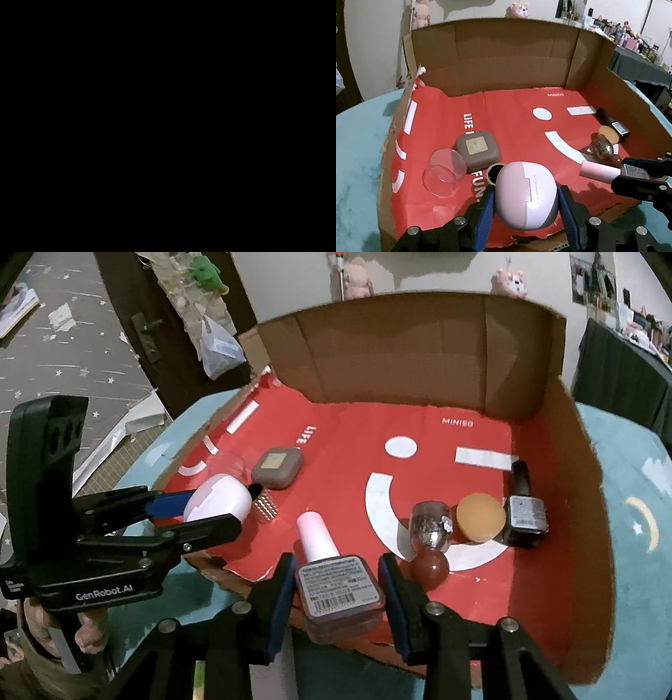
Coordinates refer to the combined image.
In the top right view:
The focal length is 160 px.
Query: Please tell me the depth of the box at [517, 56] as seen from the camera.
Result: Depth: 24.7 cm.
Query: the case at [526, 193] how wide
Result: Roughly 4.2 cm.
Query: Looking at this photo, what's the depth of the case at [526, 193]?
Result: Its depth is about 9.9 cm.
